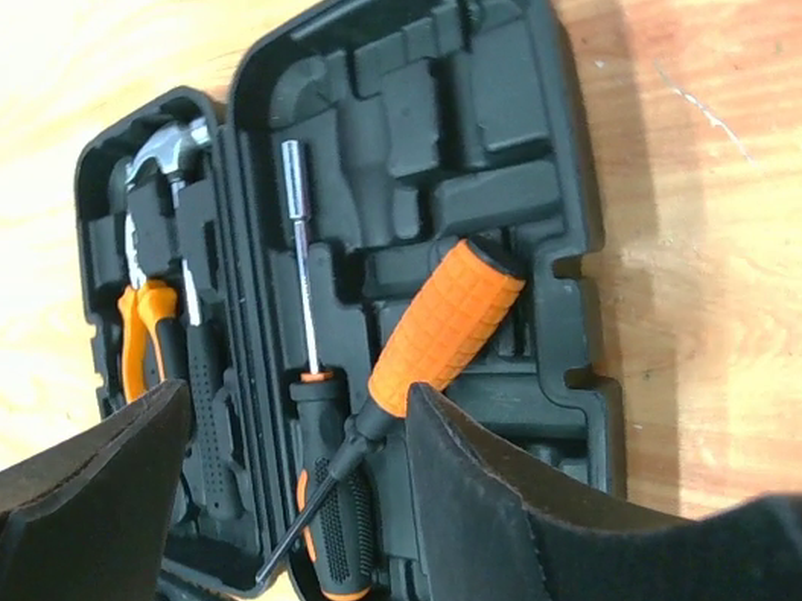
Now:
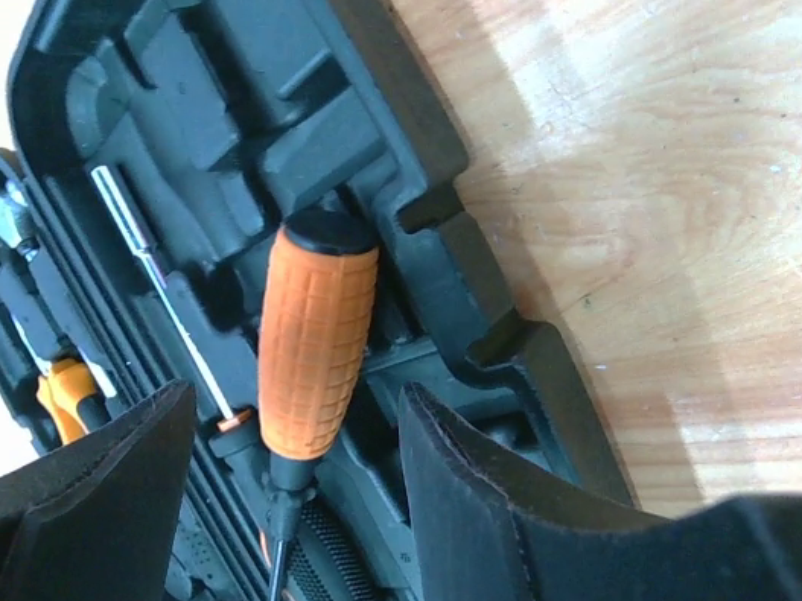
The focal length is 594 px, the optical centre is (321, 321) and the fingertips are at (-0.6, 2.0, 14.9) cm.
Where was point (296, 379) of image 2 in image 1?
[429, 350]
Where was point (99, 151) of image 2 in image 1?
[291, 127]
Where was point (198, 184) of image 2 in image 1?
[370, 184]
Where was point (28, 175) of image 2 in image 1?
[227, 124]
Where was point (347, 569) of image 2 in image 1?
[363, 526]
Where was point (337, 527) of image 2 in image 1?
[367, 490]
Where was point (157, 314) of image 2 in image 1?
[286, 270]
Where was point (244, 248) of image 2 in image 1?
[385, 246]
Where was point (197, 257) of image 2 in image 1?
[343, 238]
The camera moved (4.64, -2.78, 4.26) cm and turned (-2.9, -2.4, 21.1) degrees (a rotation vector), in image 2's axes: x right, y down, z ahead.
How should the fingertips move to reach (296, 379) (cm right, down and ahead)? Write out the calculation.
In image 1: (429, 350)
Lens distortion: small
With the camera's turn undone = (429, 350) rotated by (2.9, 2.4, -21.1) degrees = (452, 275)
Shift in x = 452 - 296 = 156 px
Pixels from centre = 452 - 321 = 131 px
Depth = (focal length · move right - pixels from centre · move ahead) / shift = (594 · 4.64 - 131 · 4.26) / 156 = (2756.16 - 558.06) / 156 = 2198.1 / 156 = 14.1 cm
Right of the camera = (x - centre x) · depth / focal length = (296 - 321) · 14.1 / 594 = -0.6 cm
Down from the camera = (y - centre y) · depth / focal length = (379 - 321) · 14.1 / 594 = 1.4 cm
Offset = (right, down, depth) - fingertips = (-0.6, 1.4, 14.1) - (-0.6, 2.0, 14.9) = (0.0, -0.6, -0.8) cm
Would closing now pinch that exact spot? yes
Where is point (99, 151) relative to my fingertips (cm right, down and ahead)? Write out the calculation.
In image 1: (291, 127)
Lens distortion: small
With the camera's turn undone = (291, 127) rotated by (2.9, 2.4, -21.1) degrees = (241, 114)
Shift in x = 241 - 99 = 142 px
Pixels from centre = 241 - 321 = -80 px
Depth = (focal length · move right - pixels from centre · move ahead) / shift = (594 · 4.64 - (-80) · 4.26) / 142 = (2756.16 - (-340.8)) / 142 = 3096.96 / 142 = 21.8 cm
Right of the camera = (x - centre x) · depth / focal length = (99 - 321) · 21.8 / 594 = -8.1 cm
Down from the camera = (y - centre y) · depth / focal length = (151 - 321) · 21.8 / 594 = -6.2 cm
Offset = (right, down, depth) - fingertips = (-8.1, -6.2, 21.8) - (-0.6, 2.0, 14.9) = (-7.5, -8.2, 6.9) cm
Would closing now pinch that exact spot? no
